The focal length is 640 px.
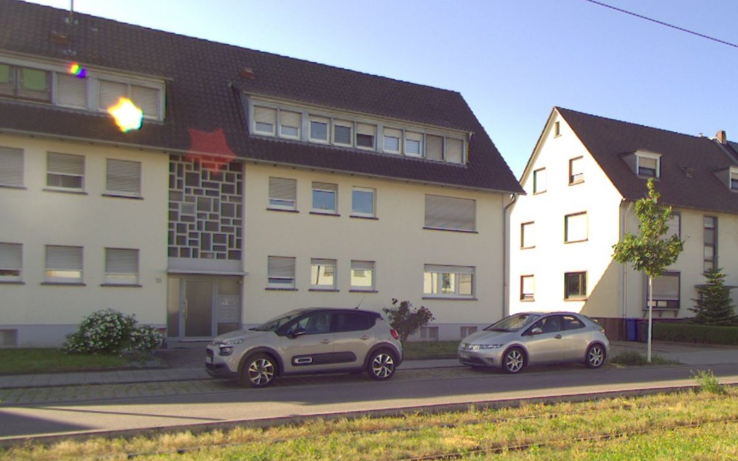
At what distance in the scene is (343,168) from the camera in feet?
78.9

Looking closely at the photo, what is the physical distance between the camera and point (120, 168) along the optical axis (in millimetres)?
21349

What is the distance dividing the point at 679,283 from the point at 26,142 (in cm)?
2737

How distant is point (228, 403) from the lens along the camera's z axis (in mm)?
9484

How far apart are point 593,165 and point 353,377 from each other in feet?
71.0

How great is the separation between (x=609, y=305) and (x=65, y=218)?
21999 millimetres

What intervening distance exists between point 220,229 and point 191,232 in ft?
3.04

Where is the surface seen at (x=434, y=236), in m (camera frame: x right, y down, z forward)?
(2.62, 0.21, 25.22)

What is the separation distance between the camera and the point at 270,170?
2312 cm

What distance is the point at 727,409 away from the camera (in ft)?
27.1

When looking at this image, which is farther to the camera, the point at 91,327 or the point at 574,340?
the point at 91,327

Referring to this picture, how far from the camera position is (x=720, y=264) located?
31314 millimetres

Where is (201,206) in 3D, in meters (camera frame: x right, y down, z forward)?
(-5.43, -0.71, 22.40)

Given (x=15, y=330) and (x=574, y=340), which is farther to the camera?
(x=15, y=330)

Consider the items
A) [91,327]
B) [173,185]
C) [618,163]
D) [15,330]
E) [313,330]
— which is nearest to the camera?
[313,330]

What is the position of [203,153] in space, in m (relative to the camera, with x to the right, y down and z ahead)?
(-5.37, -2.39, 22.57)

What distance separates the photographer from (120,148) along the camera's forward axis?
21.3m

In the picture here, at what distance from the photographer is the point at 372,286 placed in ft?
79.0

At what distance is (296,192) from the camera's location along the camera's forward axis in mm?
23305

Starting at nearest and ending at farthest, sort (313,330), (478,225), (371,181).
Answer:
(313,330), (371,181), (478,225)

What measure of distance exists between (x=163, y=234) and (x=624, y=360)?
48.0 ft

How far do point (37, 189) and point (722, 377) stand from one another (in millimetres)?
18976

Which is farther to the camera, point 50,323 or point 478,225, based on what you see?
point 478,225
